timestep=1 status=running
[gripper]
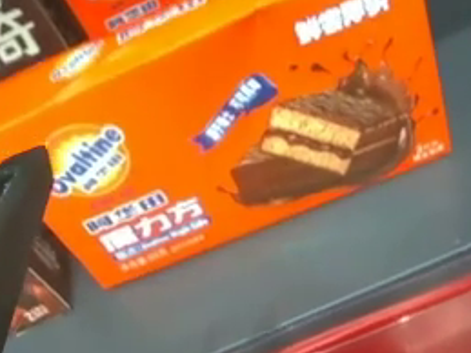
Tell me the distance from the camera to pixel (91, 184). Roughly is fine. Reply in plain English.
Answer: Close to 24 centimetres.
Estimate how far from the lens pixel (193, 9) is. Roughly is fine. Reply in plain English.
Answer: It's 22 centimetres away.
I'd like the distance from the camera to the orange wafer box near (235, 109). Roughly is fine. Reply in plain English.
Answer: The depth is 23 centimetres.
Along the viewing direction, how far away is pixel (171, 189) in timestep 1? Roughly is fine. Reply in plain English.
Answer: Around 25 centimetres.
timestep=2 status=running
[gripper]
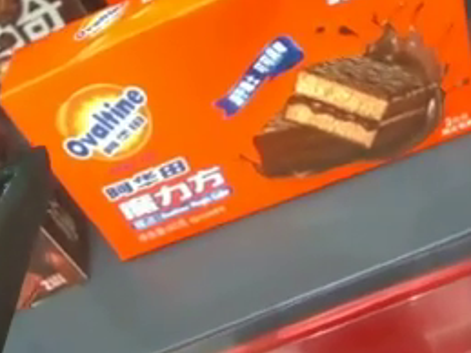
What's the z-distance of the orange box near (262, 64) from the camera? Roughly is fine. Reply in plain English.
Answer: Around 23 centimetres.
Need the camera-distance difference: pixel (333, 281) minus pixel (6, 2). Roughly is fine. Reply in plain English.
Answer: About -15 centimetres.
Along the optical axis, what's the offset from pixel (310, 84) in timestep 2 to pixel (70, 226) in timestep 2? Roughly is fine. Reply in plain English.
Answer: Pixel (70, 226) in timestep 2 sits 6 centimetres further back.
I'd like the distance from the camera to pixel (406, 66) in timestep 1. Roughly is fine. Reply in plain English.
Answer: It's about 23 centimetres away.
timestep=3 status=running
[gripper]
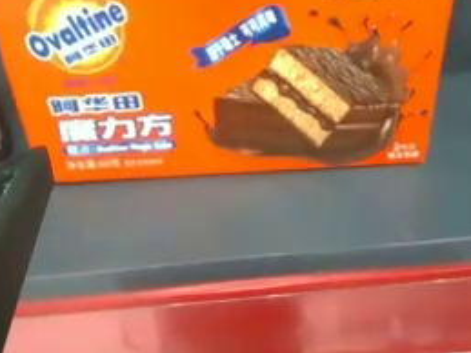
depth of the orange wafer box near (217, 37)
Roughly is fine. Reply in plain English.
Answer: That's 23 centimetres.
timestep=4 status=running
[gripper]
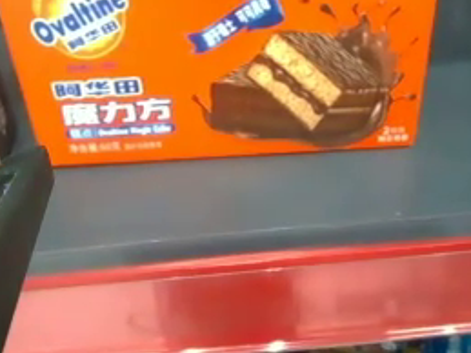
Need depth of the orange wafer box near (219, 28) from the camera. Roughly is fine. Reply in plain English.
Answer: Its depth is about 24 centimetres.
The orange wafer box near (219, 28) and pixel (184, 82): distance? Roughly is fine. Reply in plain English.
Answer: They're about 3 centimetres apart.
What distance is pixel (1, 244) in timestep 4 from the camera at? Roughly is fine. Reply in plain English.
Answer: Estimated at 10 centimetres.
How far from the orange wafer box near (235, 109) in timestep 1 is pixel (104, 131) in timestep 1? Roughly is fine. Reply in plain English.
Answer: About 5 centimetres apart.
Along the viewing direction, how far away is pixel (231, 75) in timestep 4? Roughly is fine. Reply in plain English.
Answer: The depth is 26 centimetres.
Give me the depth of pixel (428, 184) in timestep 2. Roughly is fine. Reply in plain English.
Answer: 25 centimetres.
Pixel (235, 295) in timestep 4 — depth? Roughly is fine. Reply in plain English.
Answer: That's 23 centimetres.
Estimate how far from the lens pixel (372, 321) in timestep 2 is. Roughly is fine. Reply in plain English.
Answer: 22 centimetres from the camera.
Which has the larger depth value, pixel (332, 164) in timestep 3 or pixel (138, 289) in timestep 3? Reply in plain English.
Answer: The farther one is pixel (332, 164) in timestep 3.
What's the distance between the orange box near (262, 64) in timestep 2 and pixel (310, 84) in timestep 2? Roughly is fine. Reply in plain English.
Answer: The distance is about 2 centimetres.
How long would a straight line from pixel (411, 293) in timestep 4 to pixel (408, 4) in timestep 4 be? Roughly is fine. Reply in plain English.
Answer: About 12 centimetres.
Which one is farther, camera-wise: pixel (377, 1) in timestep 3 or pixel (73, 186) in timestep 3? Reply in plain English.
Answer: Pixel (73, 186) in timestep 3.
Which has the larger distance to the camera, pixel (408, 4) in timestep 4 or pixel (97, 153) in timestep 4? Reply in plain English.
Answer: I'd go with pixel (97, 153) in timestep 4.
